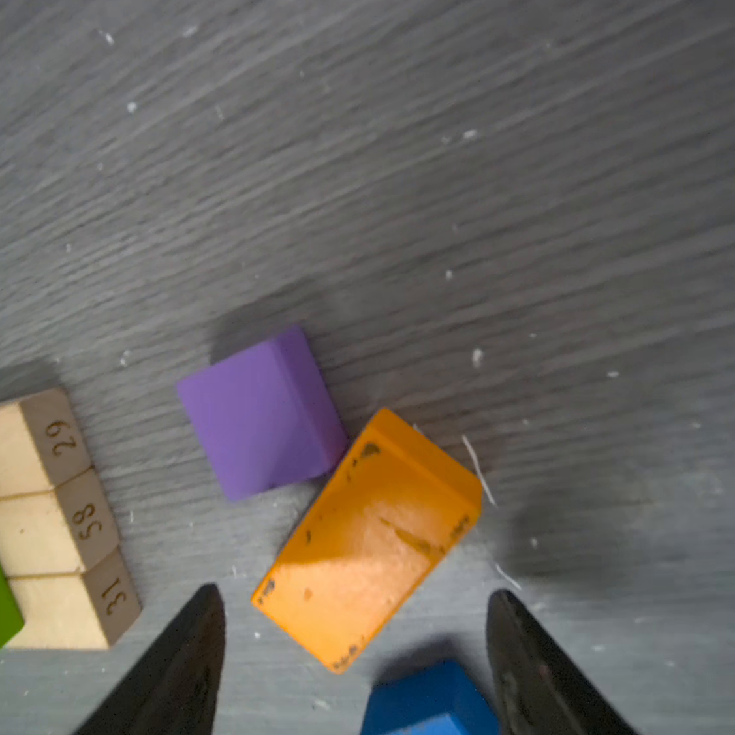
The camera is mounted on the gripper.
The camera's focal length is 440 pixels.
- the purple cube at (266, 423) forward offset from the fingertips along the approach axis (cm): 1.9
- the orange wooden brick at (397, 507) offset from the jaw tips along pointing direction (cm): 0.9
- pre-approach end effector alignment for the blue wooden cube at (427, 711) (cm): 1.9 to the right, 3.2 down
- the orange wooden brick at (397, 507) vertical alignment error from the tool axis, hand camera (cm): 1.9 up
